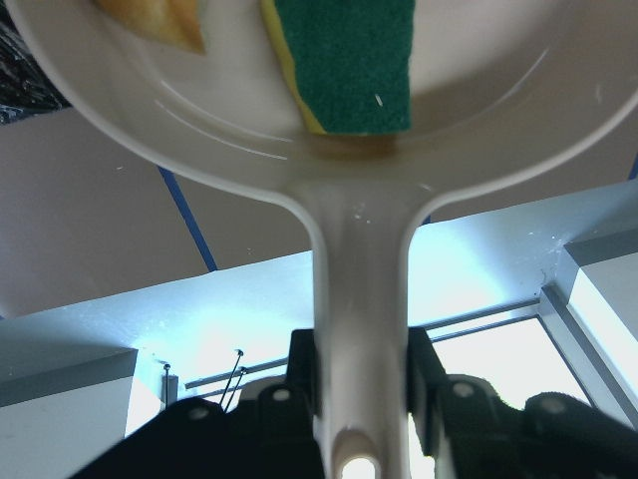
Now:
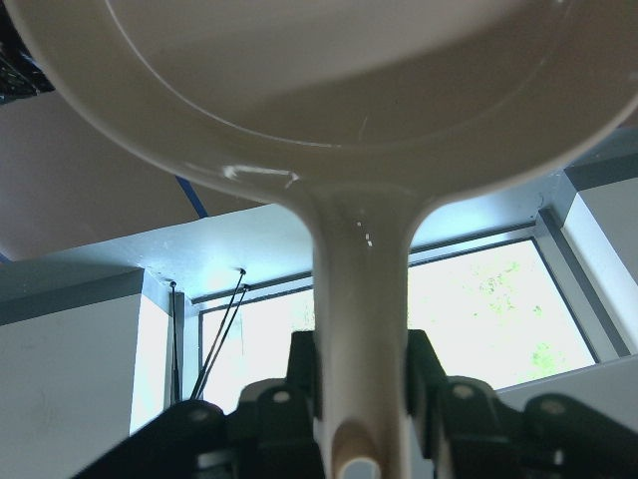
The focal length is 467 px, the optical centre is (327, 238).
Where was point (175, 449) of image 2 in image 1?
on the gripper
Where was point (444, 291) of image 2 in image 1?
hidden
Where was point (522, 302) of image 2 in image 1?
[533, 384]
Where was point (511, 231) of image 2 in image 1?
[515, 308]
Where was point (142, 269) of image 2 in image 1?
[135, 351]
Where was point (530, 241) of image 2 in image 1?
[536, 319]
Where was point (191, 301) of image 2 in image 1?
[185, 386]
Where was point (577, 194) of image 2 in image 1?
[580, 269]
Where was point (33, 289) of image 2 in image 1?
[19, 372]
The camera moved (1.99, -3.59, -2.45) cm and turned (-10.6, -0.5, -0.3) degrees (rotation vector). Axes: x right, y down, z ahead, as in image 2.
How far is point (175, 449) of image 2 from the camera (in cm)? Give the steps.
In image 1: it moves with the camera, so can't triangulate
Depth by eye ~ 9.1 cm
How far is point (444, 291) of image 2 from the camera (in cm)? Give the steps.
In image 1: hidden, so can't triangulate
Depth by eye ~ 215.4 cm
